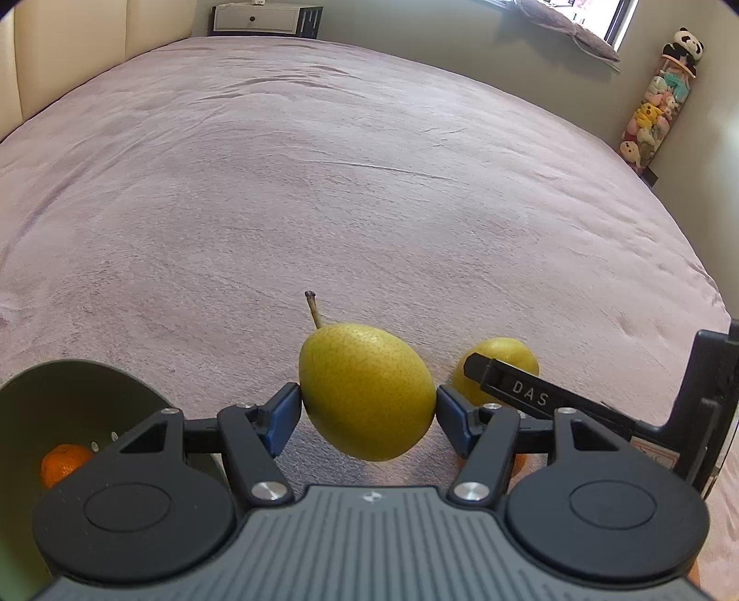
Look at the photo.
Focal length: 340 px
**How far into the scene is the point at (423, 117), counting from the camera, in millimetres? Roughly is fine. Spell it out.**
Six hundred thirty-one millimetres.

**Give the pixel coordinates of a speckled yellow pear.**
(364, 393)

